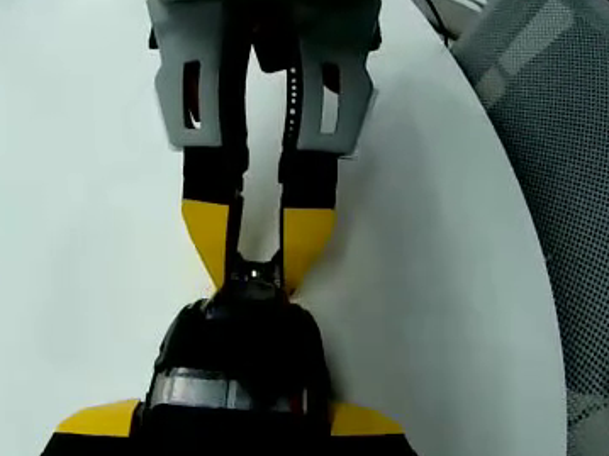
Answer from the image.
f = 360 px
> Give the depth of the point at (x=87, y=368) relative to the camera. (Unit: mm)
142 mm
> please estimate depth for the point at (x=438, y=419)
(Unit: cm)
15.4 cm
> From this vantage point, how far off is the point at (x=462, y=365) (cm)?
16.9 cm
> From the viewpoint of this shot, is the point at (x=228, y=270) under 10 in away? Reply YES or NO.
YES
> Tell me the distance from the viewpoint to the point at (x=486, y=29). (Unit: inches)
11.1 in
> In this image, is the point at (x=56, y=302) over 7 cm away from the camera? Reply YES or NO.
YES
